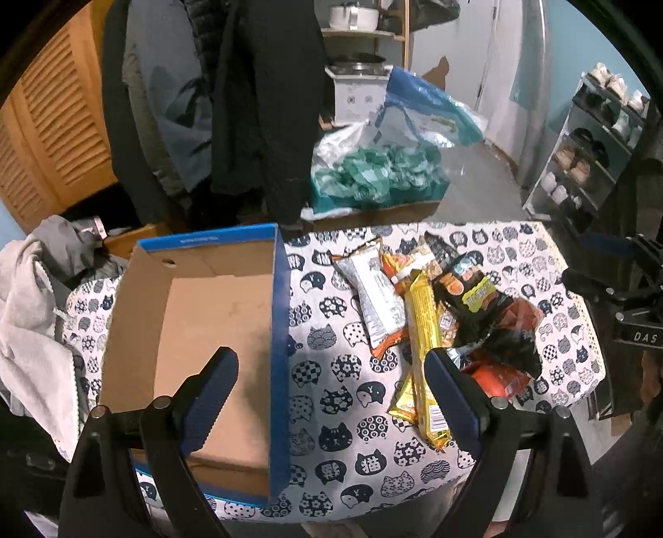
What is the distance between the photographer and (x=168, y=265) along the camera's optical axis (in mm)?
355

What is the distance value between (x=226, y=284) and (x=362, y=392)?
0.867 ft

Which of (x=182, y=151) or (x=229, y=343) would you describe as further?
(x=182, y=151)

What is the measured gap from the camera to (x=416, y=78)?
1.122ft

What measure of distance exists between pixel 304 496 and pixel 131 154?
28.57 inches

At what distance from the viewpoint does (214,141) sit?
19.06 inches

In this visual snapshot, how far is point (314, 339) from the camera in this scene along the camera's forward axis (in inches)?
13.26

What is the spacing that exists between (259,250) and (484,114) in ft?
6.332

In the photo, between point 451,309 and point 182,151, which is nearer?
point 451,309

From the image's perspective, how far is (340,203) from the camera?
520mm

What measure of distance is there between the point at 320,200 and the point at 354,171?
0.092 meters

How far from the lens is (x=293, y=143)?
1.385ft

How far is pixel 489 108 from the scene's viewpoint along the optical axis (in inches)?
47.98

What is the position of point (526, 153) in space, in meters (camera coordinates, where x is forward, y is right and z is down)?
(1.035, 1.169, -0.749)

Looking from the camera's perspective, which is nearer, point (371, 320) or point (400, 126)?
point (371, 320)

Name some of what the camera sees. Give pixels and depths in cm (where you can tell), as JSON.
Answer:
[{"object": "cat-print tablecloth", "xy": [331, 393], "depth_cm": 29.6}, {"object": "blue cardboard box", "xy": [278, 331]}, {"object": "white packet", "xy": [381, 306], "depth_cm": 31.7}, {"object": "long yellow wafer pack", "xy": [426, 343]}]

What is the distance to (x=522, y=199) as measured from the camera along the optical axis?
1115mm

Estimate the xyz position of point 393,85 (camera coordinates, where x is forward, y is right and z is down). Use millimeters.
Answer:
(377, 123, -378)
